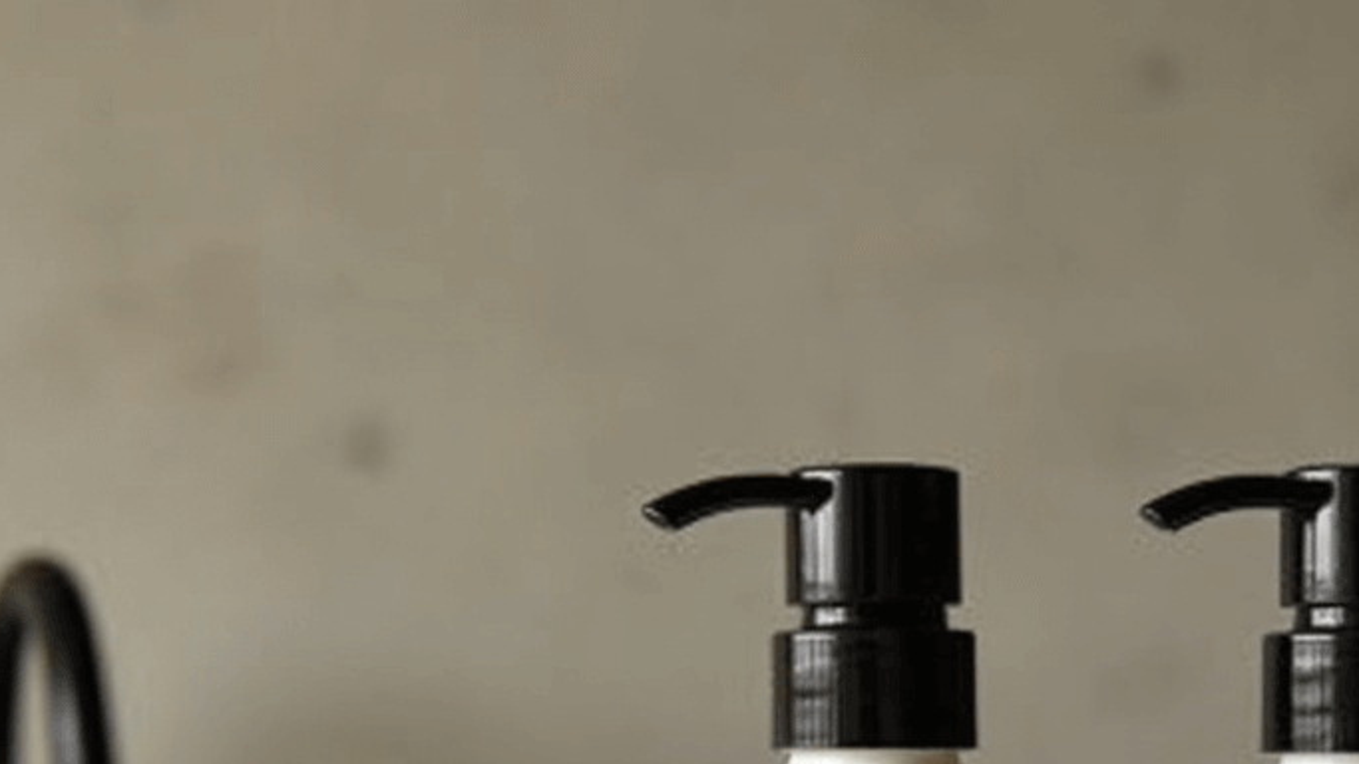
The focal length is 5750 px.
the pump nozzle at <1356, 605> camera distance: 3.3ft
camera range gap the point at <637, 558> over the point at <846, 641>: 2.4ft
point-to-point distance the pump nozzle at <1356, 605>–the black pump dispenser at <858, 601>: 0.3ft
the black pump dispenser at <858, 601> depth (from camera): 3.3ft
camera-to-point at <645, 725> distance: 5.7ft
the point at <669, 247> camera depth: 5.7ft
